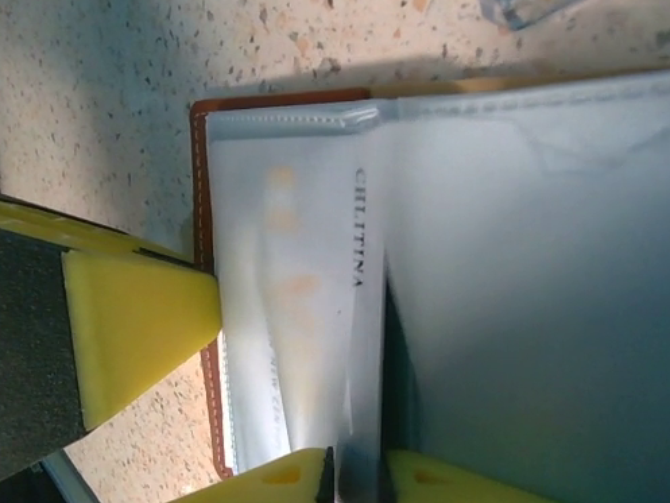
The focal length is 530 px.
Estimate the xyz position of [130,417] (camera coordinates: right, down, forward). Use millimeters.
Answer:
(-86, 69, 219)

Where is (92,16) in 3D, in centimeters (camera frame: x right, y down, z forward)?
(-7.7, -7.4, 17.2)

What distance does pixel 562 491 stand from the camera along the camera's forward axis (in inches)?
2.63

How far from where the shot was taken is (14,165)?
276 mm

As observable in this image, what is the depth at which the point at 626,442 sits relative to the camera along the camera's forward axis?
6.0cm

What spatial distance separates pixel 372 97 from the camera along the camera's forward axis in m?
0.092

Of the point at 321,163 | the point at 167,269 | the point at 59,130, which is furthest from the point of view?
the point at 59,130

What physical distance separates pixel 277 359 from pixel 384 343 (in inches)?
1.24

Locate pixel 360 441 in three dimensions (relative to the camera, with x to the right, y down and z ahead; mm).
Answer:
(4, 32, 87)

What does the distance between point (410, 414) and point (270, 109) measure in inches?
2.34

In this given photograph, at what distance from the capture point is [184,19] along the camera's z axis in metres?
0.133

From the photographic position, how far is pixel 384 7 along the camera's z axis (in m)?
0.088

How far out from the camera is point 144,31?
0.149 meters

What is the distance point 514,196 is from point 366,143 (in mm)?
25

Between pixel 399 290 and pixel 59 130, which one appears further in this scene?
pixel 59 130

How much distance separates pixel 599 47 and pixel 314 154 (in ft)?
0.145

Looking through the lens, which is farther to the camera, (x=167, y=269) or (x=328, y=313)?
(x=167, y=269)

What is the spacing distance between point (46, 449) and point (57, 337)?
0.86 inches

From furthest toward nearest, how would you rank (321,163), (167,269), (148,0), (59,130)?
(59,130) > (148,0) > (167,269) > (321,163)

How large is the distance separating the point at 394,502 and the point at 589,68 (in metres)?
0.063

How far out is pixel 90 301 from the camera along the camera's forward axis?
9.9 cm

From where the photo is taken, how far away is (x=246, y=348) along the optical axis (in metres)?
0.118

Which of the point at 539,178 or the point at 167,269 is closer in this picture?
the point at 539,178
